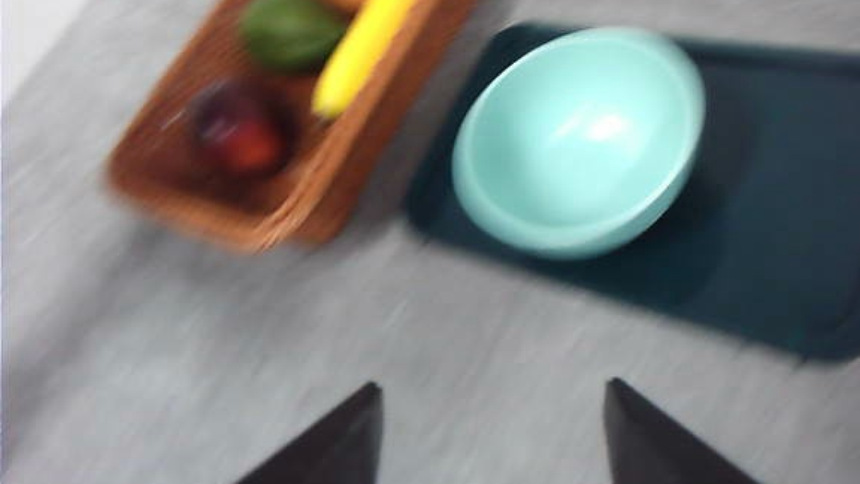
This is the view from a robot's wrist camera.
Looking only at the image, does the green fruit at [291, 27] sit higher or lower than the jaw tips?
higher
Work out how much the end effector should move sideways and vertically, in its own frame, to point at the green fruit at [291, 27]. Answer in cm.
13.5 to the left and 4.1 up
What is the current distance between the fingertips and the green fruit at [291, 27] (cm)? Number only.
40.4
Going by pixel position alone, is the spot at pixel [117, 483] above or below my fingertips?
below
